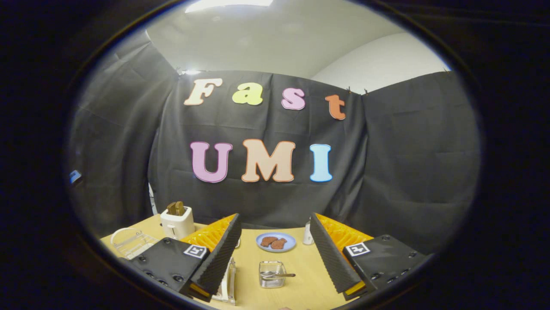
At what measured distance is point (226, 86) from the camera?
1.019 metres

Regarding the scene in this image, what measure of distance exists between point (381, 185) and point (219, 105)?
147.1cm

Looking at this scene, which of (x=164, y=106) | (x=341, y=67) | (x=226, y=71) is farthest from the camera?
(x=341, y=67)

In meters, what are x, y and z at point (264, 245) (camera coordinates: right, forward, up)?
(-0.062, 0.566, -0.473)

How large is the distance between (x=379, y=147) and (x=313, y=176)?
25.65 inches

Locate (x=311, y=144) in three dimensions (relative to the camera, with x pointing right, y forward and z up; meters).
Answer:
(0.263, 1.061, 0.144)

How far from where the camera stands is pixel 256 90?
1.057m

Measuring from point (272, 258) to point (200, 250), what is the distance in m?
0.585

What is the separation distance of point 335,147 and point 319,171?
27.4 cm

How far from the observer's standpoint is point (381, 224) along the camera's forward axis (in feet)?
2.383

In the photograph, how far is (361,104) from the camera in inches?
46.14

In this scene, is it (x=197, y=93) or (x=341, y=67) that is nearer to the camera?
(x=197, y=93)

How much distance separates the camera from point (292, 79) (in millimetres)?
1139

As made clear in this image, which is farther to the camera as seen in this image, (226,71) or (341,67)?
(341,67)

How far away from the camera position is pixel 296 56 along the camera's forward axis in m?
1.904

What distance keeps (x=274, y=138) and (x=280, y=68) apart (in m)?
2.327

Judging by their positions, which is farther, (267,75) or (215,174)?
(267,75)

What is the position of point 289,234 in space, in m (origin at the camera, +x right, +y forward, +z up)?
(0.074, 0.724, -0.494)

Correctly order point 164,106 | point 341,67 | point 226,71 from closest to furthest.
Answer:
point 164,106 < point 226,71 < point 341,67

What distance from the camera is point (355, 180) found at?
1022 mm

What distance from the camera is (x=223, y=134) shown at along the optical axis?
95.4 cm

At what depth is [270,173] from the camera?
3.166ft

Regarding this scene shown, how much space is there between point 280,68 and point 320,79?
0.847 meters
